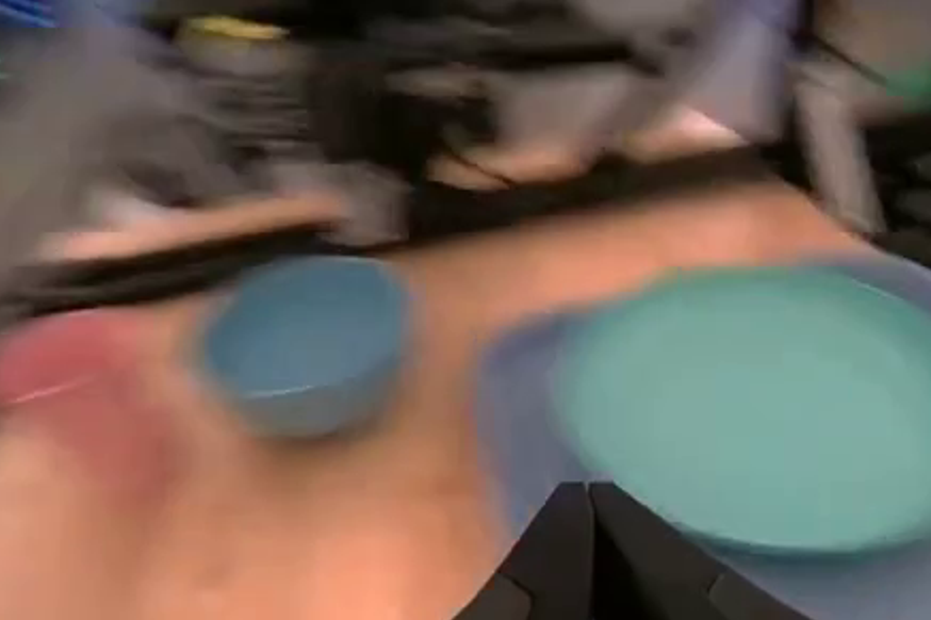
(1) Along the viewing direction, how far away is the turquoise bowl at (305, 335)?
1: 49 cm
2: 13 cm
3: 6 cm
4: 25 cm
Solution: 1
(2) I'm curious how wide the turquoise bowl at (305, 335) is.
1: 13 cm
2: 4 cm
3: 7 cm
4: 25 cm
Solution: 1
